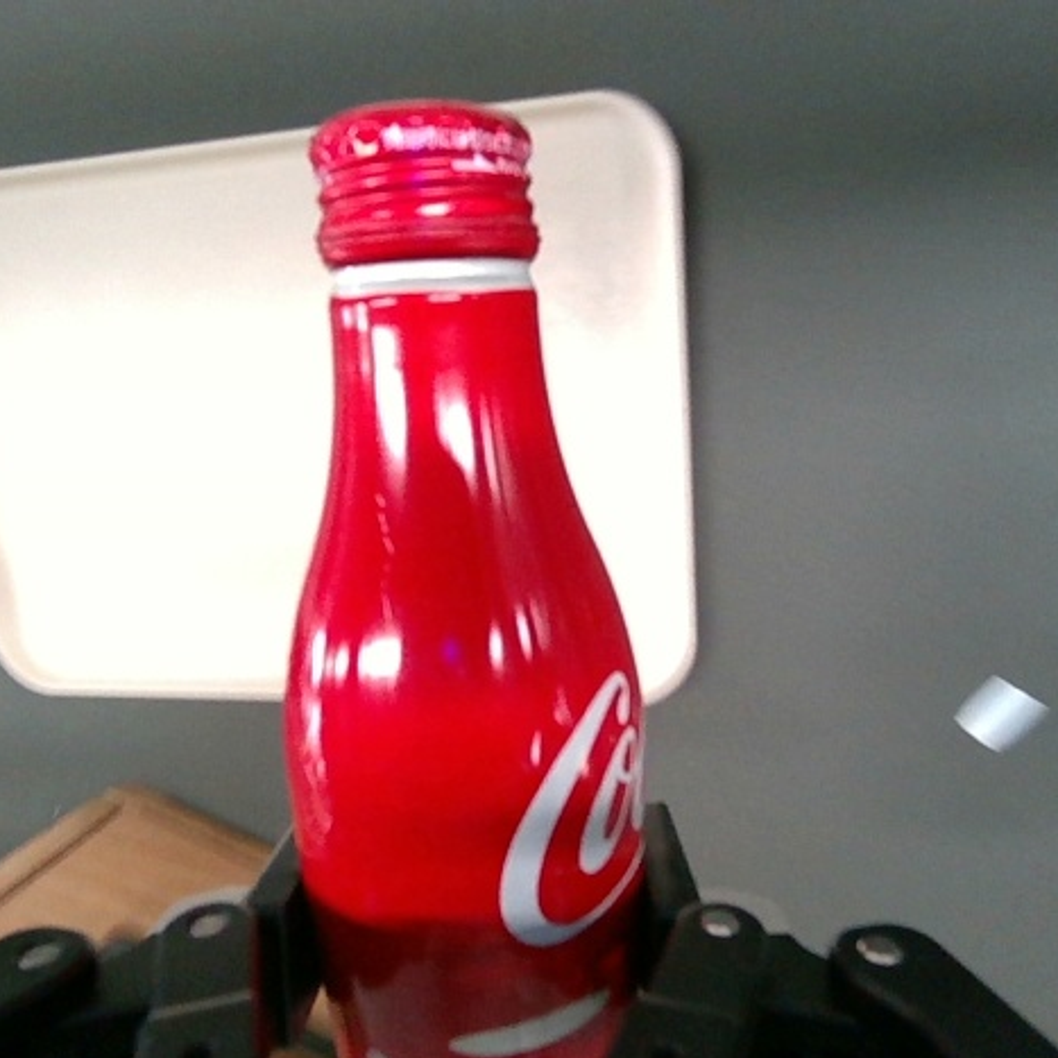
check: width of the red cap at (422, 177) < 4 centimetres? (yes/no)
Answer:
yes
